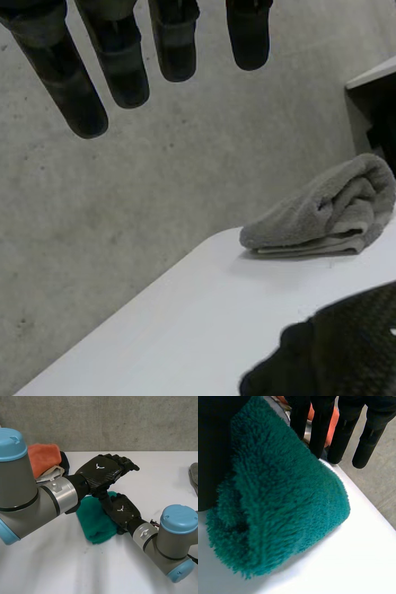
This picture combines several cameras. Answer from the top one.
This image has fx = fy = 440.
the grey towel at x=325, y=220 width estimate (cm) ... 10.4
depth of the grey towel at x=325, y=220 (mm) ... 575
